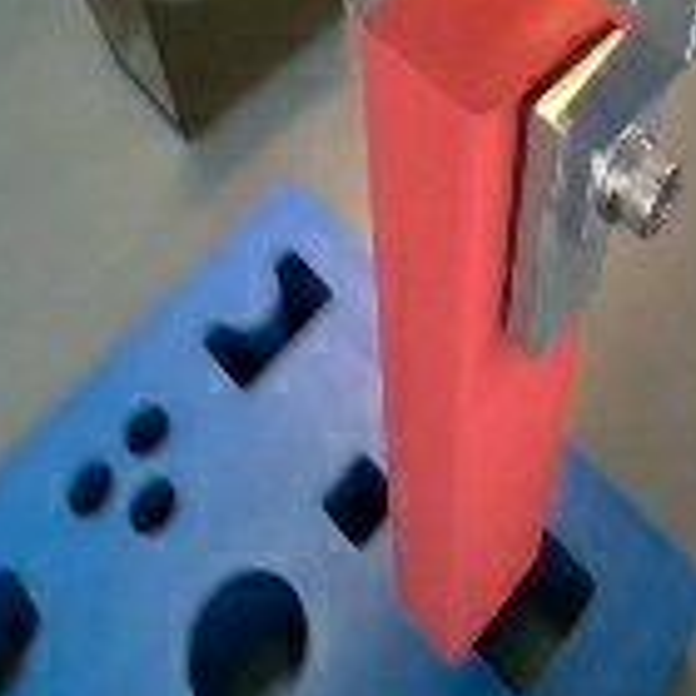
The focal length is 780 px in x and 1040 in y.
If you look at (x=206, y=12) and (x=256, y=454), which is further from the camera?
(x=206, y=12)

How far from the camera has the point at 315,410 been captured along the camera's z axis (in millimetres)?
311

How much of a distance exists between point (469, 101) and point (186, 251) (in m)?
0.328

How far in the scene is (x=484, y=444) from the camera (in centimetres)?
16.9

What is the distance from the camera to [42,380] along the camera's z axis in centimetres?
39.8

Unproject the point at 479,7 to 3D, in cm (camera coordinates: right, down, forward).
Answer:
(2.1, -4.0, 12.3)

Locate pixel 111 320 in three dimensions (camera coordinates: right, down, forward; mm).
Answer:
(-118, -10, 409)

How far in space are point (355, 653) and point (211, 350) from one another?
0.401ft

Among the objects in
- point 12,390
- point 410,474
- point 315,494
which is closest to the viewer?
point 410,474

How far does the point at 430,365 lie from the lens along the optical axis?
15.8 cm

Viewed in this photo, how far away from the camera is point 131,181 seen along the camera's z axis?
0.451 metres

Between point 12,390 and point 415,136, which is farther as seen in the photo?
point 12,390

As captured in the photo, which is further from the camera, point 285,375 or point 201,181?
point 201,181

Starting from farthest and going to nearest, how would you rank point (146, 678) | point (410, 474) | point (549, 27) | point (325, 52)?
1. point (325, 52)
2. point (146, 678)
3. point (410, 474)
4. point (549, 27)

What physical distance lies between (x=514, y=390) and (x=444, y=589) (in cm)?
5.5

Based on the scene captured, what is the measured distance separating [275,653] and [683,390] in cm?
20.2

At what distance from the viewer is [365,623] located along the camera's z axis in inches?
10.59

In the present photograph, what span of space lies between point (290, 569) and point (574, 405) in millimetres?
147

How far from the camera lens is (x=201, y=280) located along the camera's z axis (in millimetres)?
347

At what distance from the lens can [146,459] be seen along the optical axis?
12.25 inches

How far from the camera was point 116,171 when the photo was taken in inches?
17.98

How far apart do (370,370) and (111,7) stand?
27.9 centimetres

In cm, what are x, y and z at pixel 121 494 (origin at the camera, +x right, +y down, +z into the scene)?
(-8.6, 4.2, 30.6)
